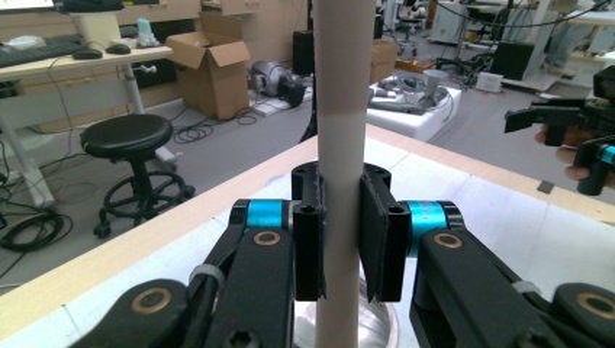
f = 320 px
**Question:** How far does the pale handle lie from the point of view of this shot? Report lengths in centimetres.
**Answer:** 8.2 cm

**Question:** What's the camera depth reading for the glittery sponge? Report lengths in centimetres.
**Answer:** Glittery sponge not found

